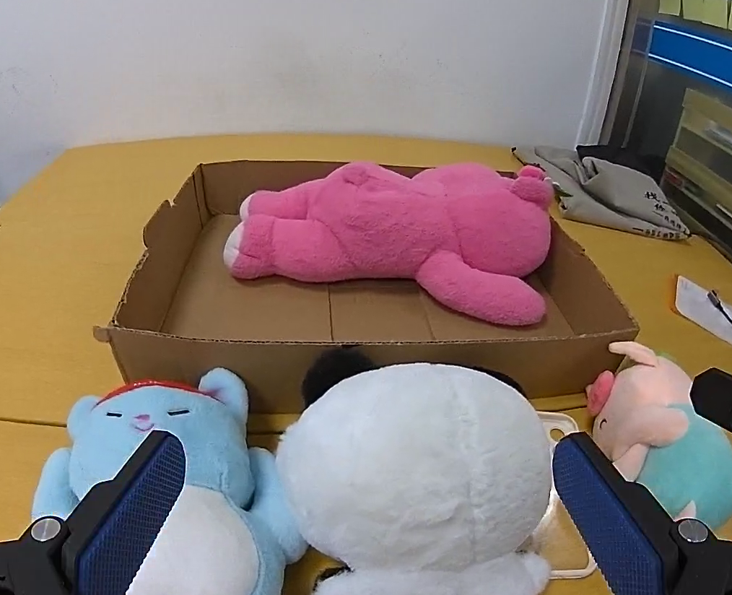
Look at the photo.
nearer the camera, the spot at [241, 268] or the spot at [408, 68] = spot at [241, 268]
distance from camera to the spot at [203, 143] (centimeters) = 87.9
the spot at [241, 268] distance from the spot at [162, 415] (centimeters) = 24.5
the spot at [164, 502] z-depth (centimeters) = 9.2
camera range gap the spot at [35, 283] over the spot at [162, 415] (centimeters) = 22.2
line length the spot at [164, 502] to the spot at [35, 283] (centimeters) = 51.4
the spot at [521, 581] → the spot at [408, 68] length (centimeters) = 96.7
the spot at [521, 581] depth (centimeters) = 19.8
